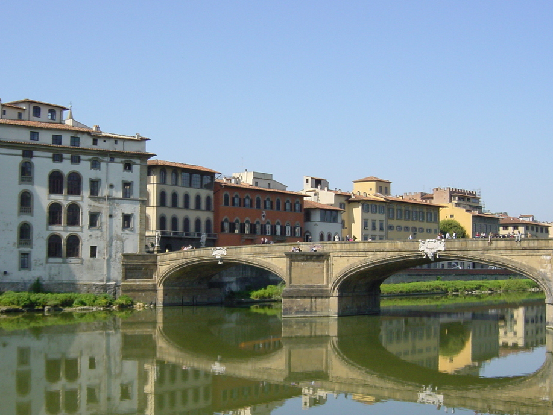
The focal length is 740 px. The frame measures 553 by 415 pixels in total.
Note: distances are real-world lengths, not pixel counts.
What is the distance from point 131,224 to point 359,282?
18.9 m

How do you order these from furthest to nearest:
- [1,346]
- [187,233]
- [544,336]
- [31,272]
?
[187,233] > [31,272] > [544,336] > [1,346]

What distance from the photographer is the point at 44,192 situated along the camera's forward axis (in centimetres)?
5476

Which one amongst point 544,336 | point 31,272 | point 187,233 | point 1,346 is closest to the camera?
point 1,346

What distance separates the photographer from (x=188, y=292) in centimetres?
6005

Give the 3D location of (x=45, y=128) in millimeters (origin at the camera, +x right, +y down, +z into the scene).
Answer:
(-17179, -5890, 54978)

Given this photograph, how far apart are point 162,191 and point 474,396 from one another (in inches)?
1650

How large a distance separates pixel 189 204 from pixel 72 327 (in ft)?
77.3

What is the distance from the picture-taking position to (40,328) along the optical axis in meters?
42.8

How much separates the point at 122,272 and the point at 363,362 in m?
29.1

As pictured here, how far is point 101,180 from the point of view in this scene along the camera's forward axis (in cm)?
5674

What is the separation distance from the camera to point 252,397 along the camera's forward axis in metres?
25.3

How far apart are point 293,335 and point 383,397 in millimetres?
17537

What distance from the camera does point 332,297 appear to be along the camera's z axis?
1886 inches

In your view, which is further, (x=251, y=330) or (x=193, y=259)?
(x=193, y=259)

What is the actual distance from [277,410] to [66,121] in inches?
1681

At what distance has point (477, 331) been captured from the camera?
45719 mm

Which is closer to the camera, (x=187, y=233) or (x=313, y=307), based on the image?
(x=313, y=307)

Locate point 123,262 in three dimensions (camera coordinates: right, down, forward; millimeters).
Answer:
(-11821, 4277, 56939)

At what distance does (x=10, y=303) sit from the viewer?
50334mm

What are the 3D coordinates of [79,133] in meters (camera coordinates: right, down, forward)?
(-15.01, -5.61, 56.26)

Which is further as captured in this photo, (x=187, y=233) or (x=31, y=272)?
(x=187, y=233)

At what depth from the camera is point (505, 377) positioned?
2948cm
